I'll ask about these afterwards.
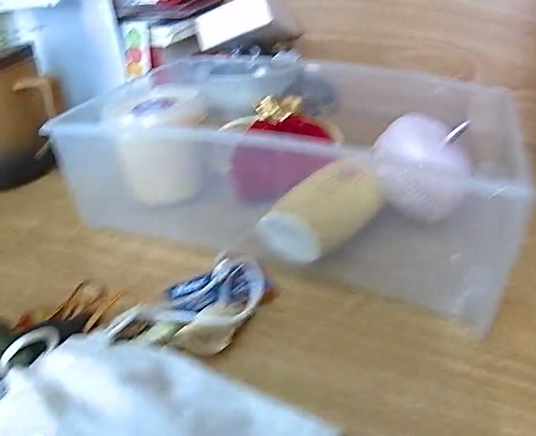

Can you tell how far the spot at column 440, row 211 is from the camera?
It's roughly 18.0 cm from the lens.
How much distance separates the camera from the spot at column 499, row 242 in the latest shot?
It's roughly 17.3 cm from the lens.
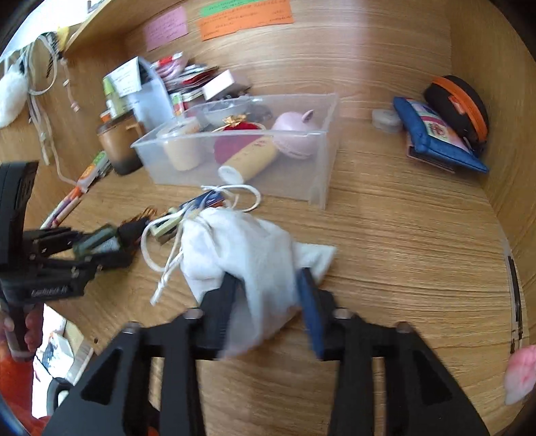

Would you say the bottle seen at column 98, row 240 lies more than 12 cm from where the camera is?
Yes
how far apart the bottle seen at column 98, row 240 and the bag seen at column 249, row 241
Somewhere around 16.0 cm.
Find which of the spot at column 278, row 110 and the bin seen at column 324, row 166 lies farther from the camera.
The spot at column 278, row 110, I'd say.
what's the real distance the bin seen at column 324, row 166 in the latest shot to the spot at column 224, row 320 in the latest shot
That's roughly 14.2 cm.
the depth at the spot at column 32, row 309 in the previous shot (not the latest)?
Looks like 22.1 cm.
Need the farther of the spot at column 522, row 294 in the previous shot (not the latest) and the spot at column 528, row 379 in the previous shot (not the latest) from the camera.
The spot at column 522, row 294 in the previous shot (not the latest), it's more distant.
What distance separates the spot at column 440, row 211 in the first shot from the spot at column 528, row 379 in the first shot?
About 8.7 cm apart.
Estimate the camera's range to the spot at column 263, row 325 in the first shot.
The depth is 20.9 cm.
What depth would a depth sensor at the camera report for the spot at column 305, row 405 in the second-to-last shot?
The camera is 16.9 cm from the spot at column 305, row 405 in the second-to-last shot.
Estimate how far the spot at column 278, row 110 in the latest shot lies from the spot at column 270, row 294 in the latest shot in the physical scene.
They're about 28.4 cm apart.
